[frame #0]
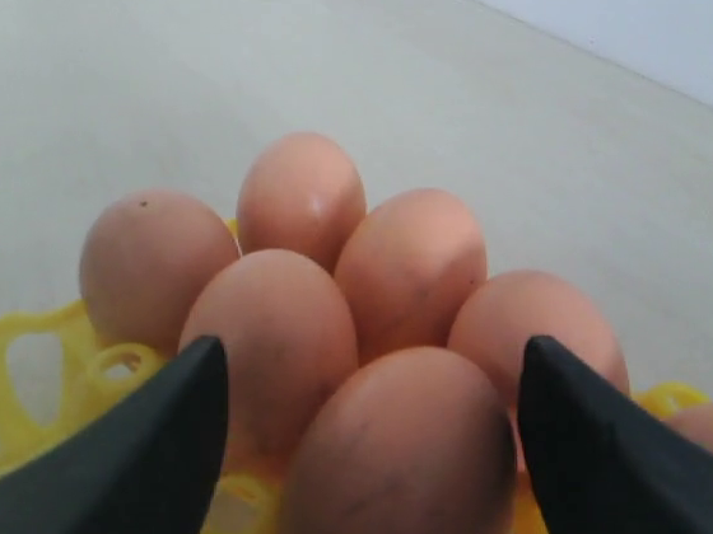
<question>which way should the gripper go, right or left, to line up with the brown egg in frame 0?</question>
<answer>left</answer>
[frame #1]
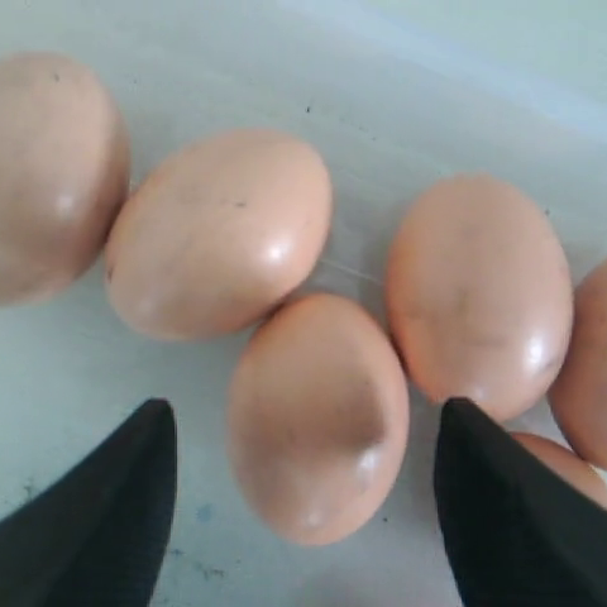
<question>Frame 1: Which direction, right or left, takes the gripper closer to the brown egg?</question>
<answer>left</answer>
